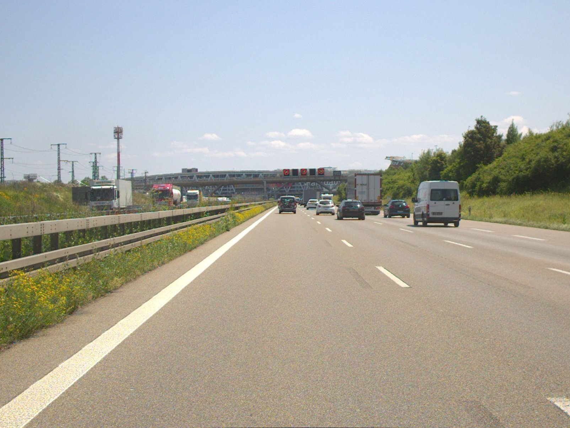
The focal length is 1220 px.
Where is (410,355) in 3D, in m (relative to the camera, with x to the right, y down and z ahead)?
(1.23, 1.38, 11.99)

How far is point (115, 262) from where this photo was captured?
21.2 metres

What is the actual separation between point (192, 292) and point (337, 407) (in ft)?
35.0

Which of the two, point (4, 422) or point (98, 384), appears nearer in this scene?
point (4, 422)

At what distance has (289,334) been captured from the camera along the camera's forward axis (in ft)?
45.6

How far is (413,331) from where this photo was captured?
14.1 meters

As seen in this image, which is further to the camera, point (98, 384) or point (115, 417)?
point (98, 384)

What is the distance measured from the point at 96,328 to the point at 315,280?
344 inches

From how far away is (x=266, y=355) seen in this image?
11923mm

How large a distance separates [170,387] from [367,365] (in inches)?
84.3

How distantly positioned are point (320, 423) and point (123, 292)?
11378 millimetres

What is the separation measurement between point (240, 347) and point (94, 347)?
4.84 feet

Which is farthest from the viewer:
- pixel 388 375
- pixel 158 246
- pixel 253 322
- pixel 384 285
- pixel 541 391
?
pixel 158 246

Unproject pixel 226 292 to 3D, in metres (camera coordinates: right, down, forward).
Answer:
(-0.94, 1.26, 19.64)

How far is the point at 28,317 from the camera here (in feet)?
42.3

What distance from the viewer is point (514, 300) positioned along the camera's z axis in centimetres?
1843

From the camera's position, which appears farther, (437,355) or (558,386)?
(437,355)

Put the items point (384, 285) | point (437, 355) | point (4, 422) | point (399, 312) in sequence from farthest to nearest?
point (384, 285) > point (399, 312) > point (437, 355) > point (4, 422)

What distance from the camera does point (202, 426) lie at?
321 inches

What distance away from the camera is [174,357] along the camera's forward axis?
11.7m

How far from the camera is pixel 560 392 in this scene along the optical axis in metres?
9.70

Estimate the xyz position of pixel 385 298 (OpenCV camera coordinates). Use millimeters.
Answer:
(1528, 1278, 18521)

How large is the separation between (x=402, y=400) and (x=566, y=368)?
2.45 m
